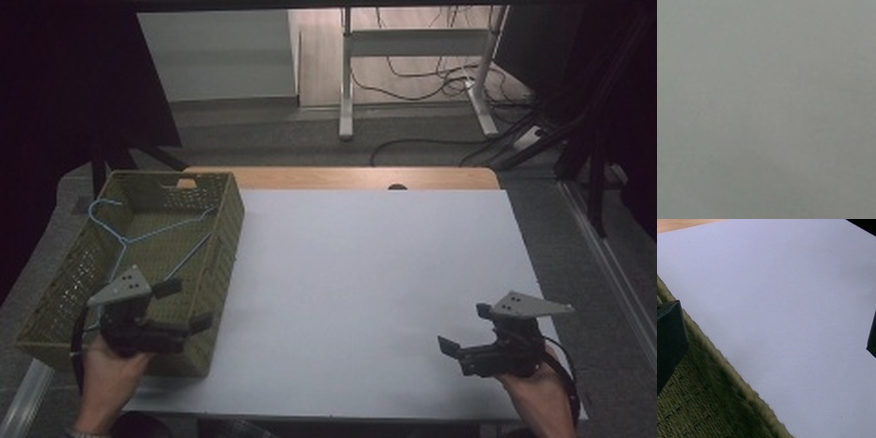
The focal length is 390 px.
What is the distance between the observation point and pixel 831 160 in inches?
8.47

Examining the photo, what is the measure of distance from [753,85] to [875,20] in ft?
0.324

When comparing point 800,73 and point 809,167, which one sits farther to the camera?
point 800,73

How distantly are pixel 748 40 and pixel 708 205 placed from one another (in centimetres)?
12.7

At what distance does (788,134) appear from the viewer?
9.09 inches

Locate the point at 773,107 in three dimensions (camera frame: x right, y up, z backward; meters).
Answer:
(0.005, 0.001, -0.245)

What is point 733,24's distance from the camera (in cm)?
30.0

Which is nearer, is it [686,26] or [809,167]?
[809,167]

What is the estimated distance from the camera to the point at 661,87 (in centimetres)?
27.3

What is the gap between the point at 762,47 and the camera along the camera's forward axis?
280 mm

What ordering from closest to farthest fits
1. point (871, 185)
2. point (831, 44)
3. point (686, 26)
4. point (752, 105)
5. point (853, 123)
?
point (871, 185), point (853, 123), point (752, 105), point (831, 44), point (686, 26)

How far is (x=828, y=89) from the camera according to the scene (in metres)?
0.246

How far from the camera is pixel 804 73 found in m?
0.258

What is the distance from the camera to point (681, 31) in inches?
12.06

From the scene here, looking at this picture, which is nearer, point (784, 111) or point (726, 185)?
point (726, 185)

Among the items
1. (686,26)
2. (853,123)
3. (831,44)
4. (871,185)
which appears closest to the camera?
(871,185)

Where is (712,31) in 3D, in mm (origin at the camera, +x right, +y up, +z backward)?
(-40, 58, -300)

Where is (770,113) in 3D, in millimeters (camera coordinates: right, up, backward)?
(2, -2, -243)

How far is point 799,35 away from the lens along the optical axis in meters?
0.281

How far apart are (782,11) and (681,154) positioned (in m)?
0.135

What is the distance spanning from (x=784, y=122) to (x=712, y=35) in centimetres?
10.1

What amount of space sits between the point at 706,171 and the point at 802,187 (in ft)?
0.184
